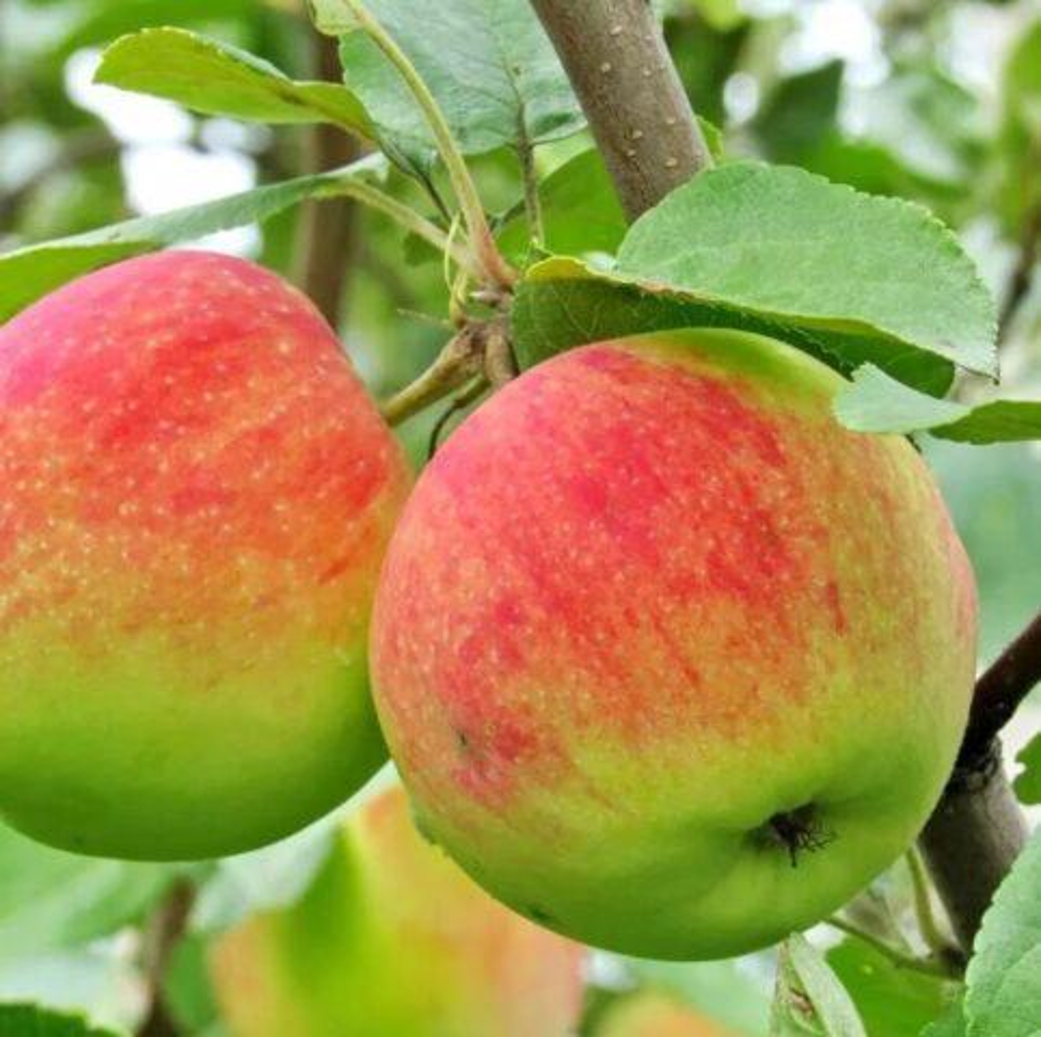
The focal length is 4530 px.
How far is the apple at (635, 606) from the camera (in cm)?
49.8
